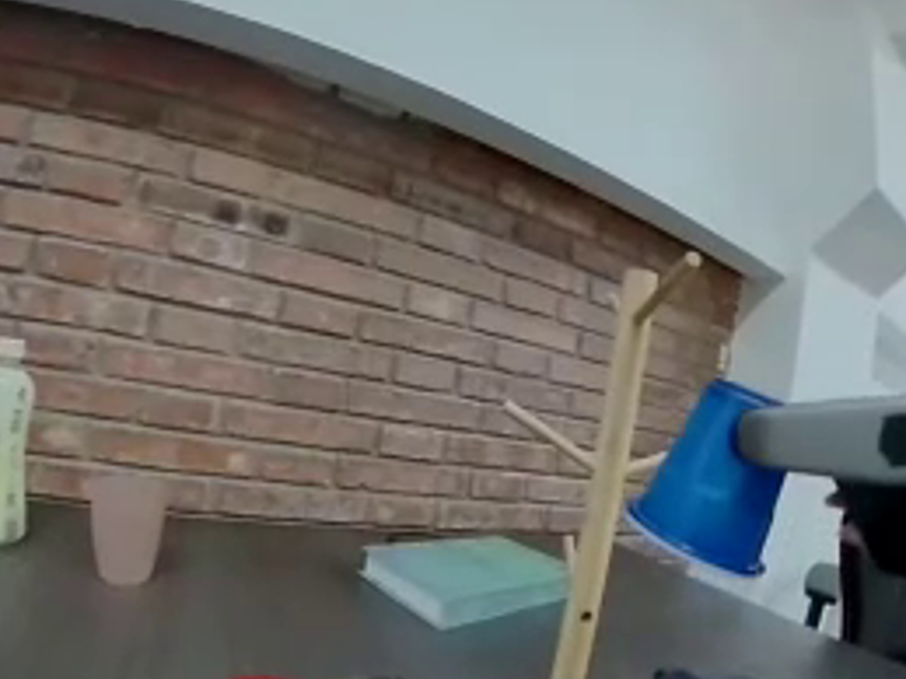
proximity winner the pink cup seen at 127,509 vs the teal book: The pink cup.
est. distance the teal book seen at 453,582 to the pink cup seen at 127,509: 355 millimeters.
